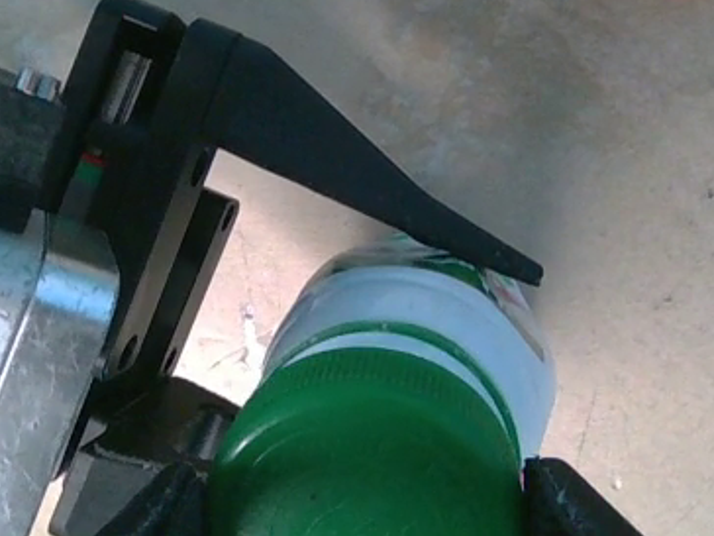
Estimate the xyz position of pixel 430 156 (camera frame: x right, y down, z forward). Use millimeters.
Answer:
(28, -43, 295)

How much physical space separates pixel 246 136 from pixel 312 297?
0.03 m

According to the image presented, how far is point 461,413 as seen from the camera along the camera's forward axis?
9.5cm

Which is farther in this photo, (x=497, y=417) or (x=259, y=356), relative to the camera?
(x=259, y=356)

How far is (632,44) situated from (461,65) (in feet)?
0.21

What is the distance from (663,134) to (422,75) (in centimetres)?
9.2

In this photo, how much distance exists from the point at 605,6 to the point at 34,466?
0.25 meters

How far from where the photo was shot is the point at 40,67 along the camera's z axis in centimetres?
31.8

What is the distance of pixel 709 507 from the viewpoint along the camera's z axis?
0.929 feet

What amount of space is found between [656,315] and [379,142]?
12.2cm

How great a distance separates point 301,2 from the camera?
30.0 centimetres

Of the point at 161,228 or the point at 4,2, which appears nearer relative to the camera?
the point at 161,228

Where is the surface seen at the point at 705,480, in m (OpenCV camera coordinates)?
(0.127, 0.077, 0.283)

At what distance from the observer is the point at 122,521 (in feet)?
0.25

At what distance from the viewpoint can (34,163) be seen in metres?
0.12

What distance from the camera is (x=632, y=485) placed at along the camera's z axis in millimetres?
287

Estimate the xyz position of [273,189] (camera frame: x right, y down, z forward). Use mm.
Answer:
(-33, -31, 304)

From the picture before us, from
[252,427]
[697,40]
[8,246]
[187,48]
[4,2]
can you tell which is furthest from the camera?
[4,2]

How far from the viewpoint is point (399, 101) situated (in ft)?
0.97

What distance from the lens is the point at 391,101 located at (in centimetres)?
29.6

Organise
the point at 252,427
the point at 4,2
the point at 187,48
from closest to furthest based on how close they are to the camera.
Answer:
the point at 252,427, the point at 187,48, the point at 4,2

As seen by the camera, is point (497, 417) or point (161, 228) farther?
point (161, 228)

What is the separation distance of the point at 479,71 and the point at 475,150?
3.0 cm
